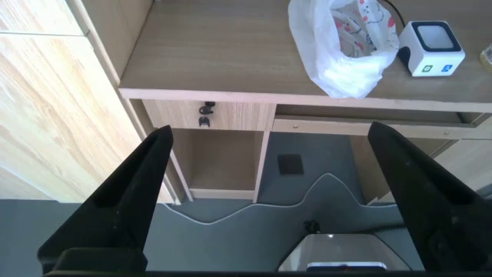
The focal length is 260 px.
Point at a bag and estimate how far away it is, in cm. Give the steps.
Pixel: (328, 39)
Edges: (298, 49), (397, 49)
Span in pixels = 397 − 298 = 99 px
Physical span ≈ 17.3 cm
Depth = focal length × physical span / span in pixels = 260 × 17.3 / 99 = 45.4 cm
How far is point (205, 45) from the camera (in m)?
0.541
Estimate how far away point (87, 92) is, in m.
0.469
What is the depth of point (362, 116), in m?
0.561
